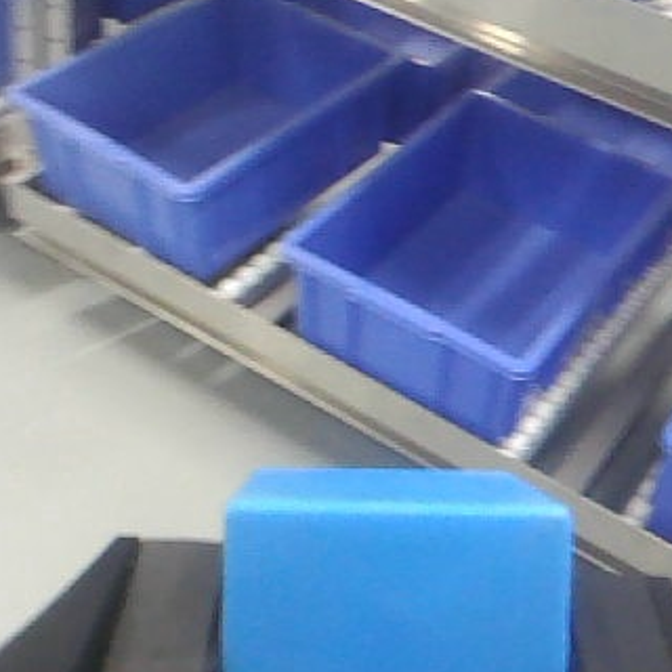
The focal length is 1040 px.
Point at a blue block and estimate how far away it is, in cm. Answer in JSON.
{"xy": [397, 607], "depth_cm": 10.6}
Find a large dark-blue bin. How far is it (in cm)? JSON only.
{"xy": [196, 129], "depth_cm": 165.3}
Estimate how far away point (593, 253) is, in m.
1.530
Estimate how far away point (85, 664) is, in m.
0.094
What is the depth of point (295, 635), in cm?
10.7
